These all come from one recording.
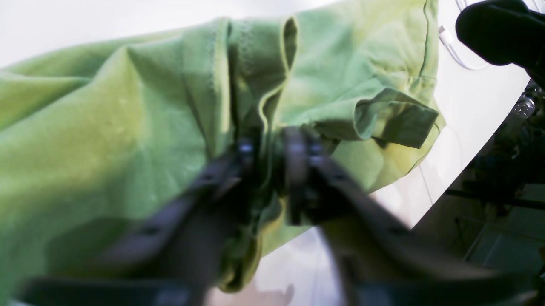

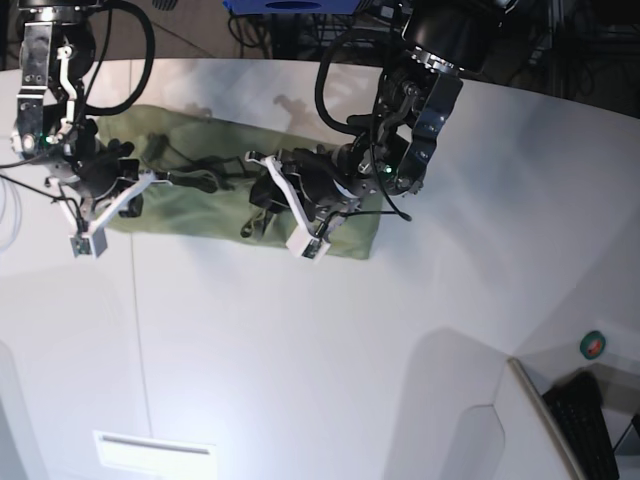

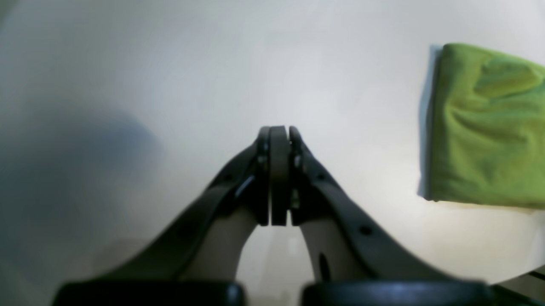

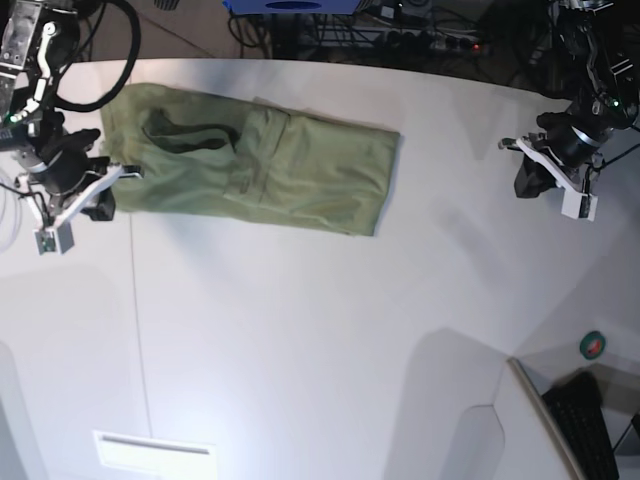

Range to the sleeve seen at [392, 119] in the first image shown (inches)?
8.1

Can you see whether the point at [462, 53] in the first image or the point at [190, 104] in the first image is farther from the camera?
point at [462, 53] in the first image

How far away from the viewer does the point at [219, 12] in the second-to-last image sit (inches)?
8.1

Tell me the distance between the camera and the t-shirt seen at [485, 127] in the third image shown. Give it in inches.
8.1

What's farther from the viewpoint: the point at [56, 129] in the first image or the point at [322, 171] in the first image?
point at [56, 129] in the first image

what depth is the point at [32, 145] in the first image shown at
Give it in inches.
4.2

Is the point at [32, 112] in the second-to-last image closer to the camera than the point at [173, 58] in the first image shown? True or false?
false

